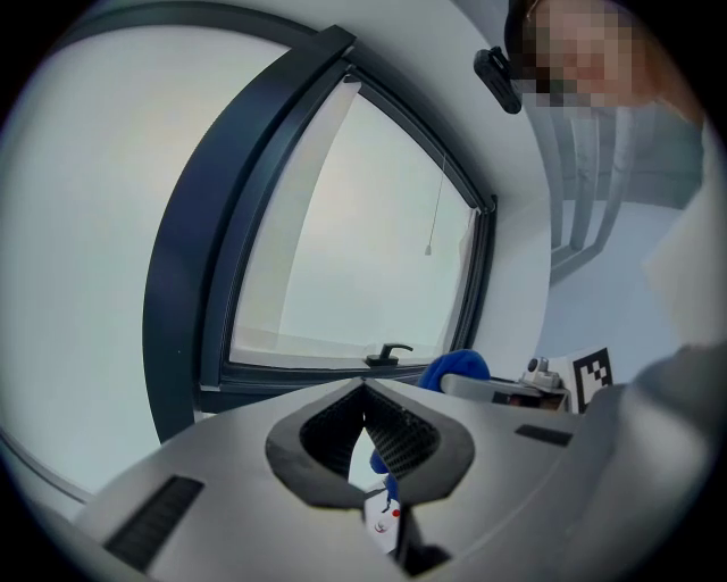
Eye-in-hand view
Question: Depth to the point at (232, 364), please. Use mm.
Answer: 241

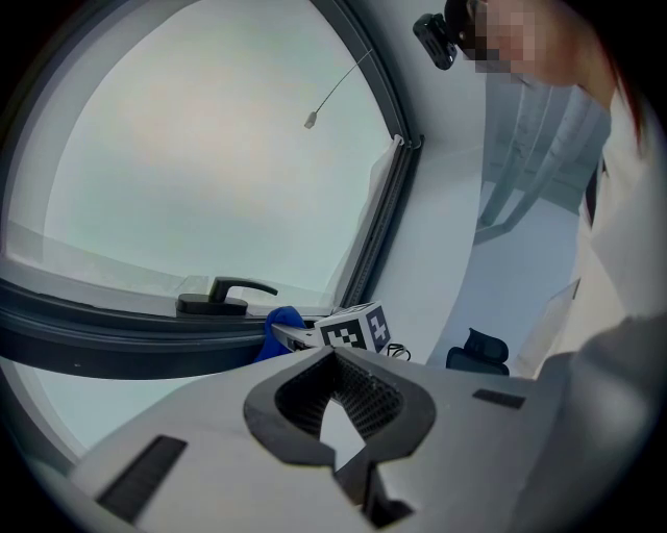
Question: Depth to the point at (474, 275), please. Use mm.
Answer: 1103

